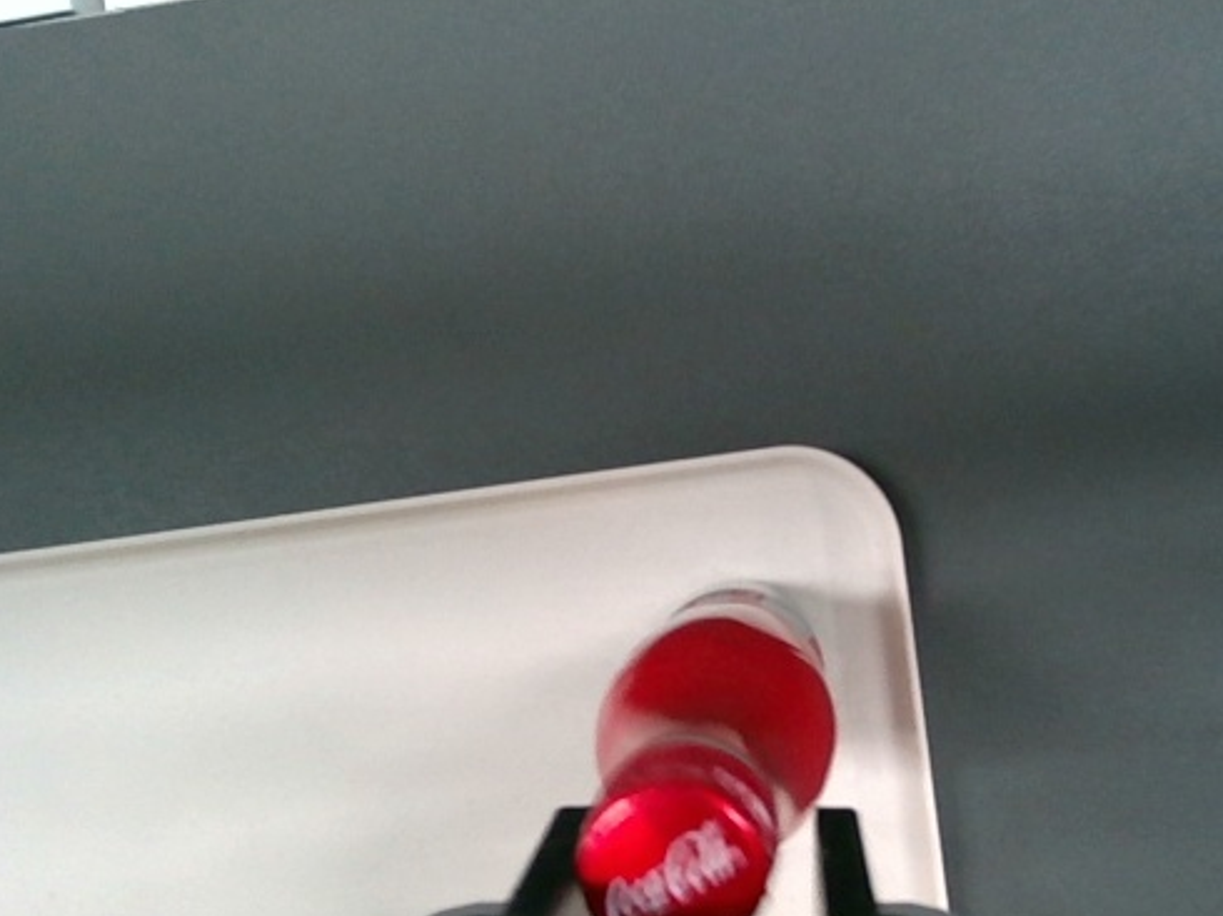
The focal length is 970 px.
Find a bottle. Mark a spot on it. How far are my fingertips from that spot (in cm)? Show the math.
Where the fingertips would meet: at (694, 860), depth ≈ 15.5 cm
Bottle: at (712, 740), depth ≈ 13.7 cm
Ahead = object depth - fingertip depth = 13.7 - 15.5 = -1.8 cm
Right of the fingertips ≈ 0.4 cm
Down from the fingertips ≈ -2.3 cm
Straight-line distance = sqrt(ahead^2 + right^2 + down^2) = sqrt((-1.8)^2 + 0.4^2 + (-2.3)^2) = 2.9 cm
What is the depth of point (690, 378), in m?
0.31
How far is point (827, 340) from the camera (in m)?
0.31
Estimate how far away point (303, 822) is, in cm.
31.5
